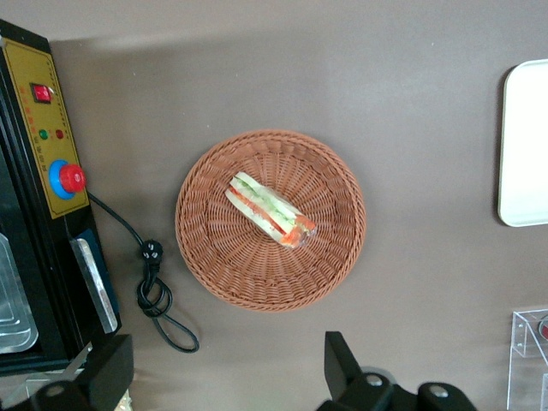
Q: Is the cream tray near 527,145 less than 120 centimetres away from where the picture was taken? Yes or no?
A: yes
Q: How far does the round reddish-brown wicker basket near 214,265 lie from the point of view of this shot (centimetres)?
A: 55.6 centimetres
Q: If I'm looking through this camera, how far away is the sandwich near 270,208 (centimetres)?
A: 47.4 centimetres
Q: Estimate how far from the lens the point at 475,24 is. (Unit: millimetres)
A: 511 millimetres
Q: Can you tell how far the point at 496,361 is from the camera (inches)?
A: 25.0 inches
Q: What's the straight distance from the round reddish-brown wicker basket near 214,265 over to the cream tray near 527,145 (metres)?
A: 0.555 metres
